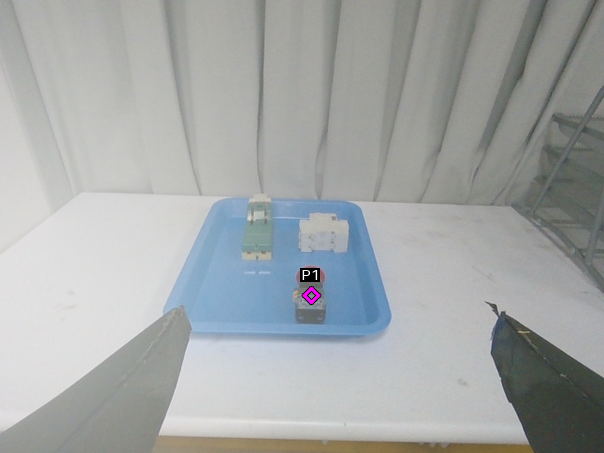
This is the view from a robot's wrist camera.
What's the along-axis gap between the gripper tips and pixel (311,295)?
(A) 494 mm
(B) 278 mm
(B) 278 mm

